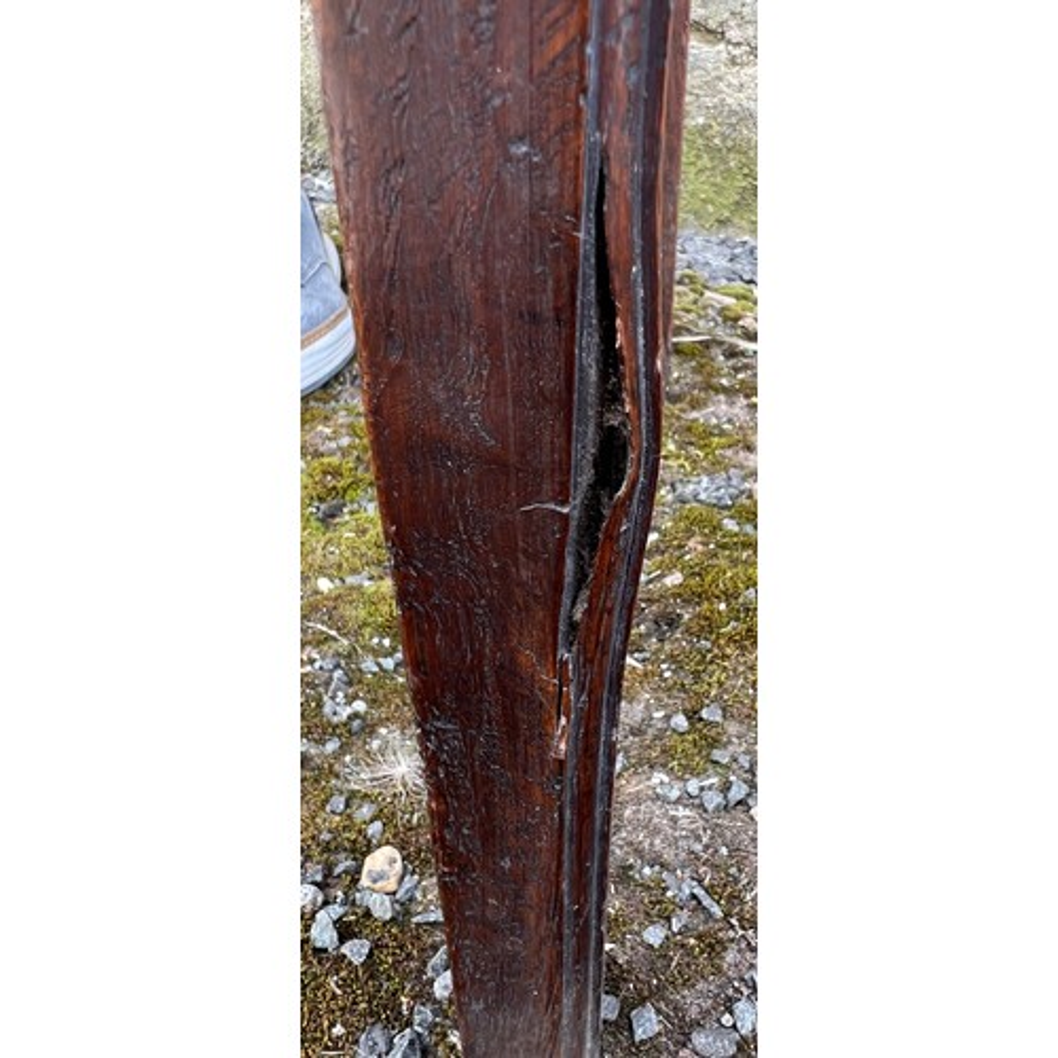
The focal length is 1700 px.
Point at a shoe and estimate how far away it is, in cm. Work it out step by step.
Pixel: (322, 305)
Edge pixels: (303, 191), (326, 379)
Span in pixels = √((326 - 303)² + (379 - 191)²) = 189 px
Actual span ≈ 10.5 cm
Depth = focal length · actual span / span in pixels = 1700 · 10.5 / 189 = 94.4 cm
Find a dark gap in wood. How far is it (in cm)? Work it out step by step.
Pixel: (595, 420)
Edge pixels: (566, 652), (604, 170)
Span in pixels = √((604 - 566)² + (652 - 170)²) = 483 px
Actual span ≈ 14.6 cm
Depth = focal length · actual span / span in pixels = 1700 · 14.6 / 483 = 51.4 cm
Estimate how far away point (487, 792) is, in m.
0.553
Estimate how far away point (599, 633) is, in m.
0.531
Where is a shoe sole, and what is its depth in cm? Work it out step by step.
Pixel: (326, 352)
Edge pixels: (301, 394), (352, 316)
Span in pixels = √((352 - 301)² + (394 - 316)²) = 93 px
Actual span ≈ 5.2 cm
Depth = focal length · actual span / span in pixels = 1700 · 5.2 / 93 = 95.1 cm
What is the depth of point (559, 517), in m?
0.516
